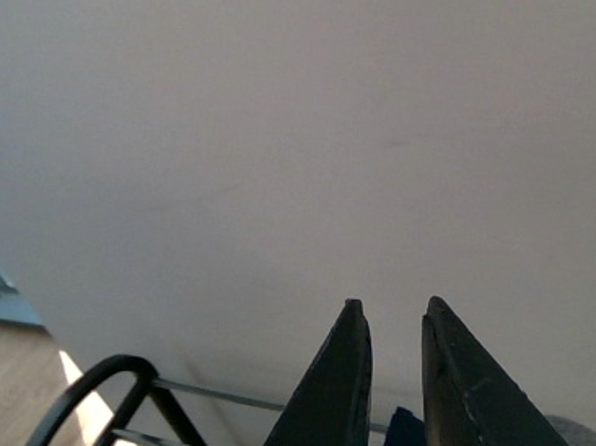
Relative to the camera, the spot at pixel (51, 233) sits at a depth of 62.8 cm.
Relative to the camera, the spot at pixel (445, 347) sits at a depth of 8.5 cm.
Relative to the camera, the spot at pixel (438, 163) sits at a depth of 38.5 cm.
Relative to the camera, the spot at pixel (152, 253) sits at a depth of 57.9 cm.
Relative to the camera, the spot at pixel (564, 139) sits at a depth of 33.9 cm.
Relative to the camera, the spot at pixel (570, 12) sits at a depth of 29.1 cm.
